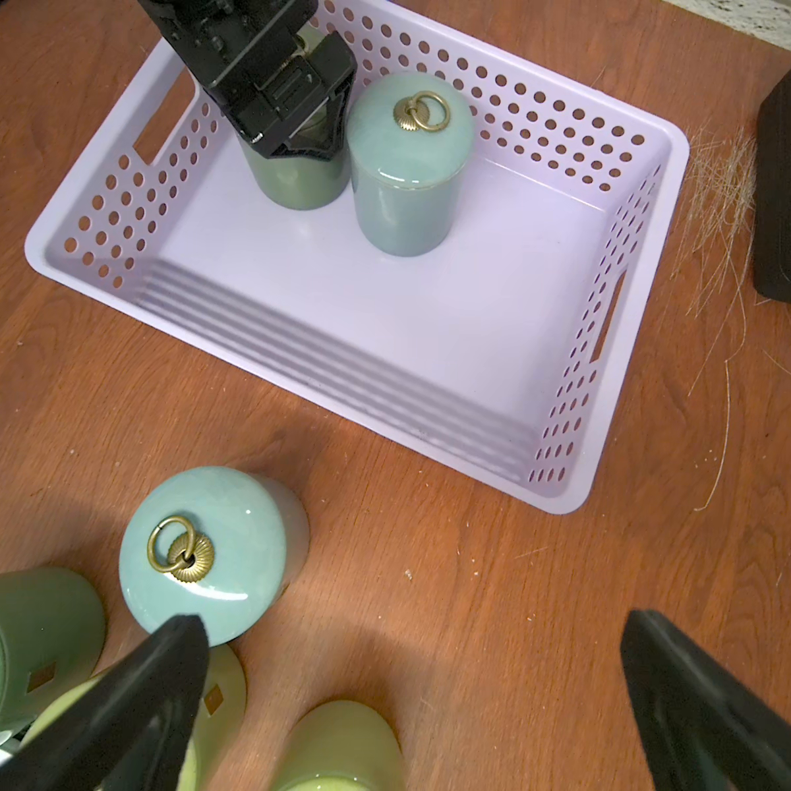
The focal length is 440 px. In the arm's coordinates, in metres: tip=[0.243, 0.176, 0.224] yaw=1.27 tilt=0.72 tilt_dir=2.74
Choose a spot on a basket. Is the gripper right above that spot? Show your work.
Basket: pixel (467, 347)
Spot straight below the gripper: (391, 554)
Error right in the image ≈ 0.053 m
Error up in the image ≈ 0.139 m
Image right, in the arm's axes = (cos(yaw), sin(yaw)) = (cos(1.27), sin(1.27)) = (0.296, 0.955)
Image up, in the arm's axes = (-sin(yaw), cos(yaw)) = (-0.955, 0.296)
Move = error right * image right + error up * image up = 0.053 * (0.296, 0.955) + 0.139 * (-0.955, 0.296) = (-0.117, 0.092) m
New position = tip + move = (0.243, 0.176) + (-0.117, 0.092) = (0.126, 0.268) m
Distance to move = sqrt((-0.117)^2 + 0.092^2) = 0.149 m
Lined up (within 0.02 m)? 0.149 >= 0.02, so no
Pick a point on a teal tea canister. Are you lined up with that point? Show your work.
Teal tea canister: pixel (409, 124)
Spot straight below the gripper: (391, 554)
Error right in the image ≈ 0.002 m
Error up in the image ≈ 0.234 m
Image right, in the arm's axes = (cos(yaw), sin(yaw)) = (cos(1.27), sin(1.27)) = (0.296, 0.955)
Image up, in the arm's axes = (-sin(yaw), cos(yaw)) = (-0.955, 0.296)
Move = error right * image right + error up * image up = 0.002 * (0.296, 0.955) + 0.234 * (-0.955, 0.296) = (-0.223, 0.071) m
New position = tip + move = (0.243, 0.176) + (-0.223, 0.071) = (0.020, 0.247) m
Distance to move = sqrt((-0.223)^2 + 0.071^2) = 0.234 m
Lined up (within 0.02 m)? 0.234 >= 0.02, so no
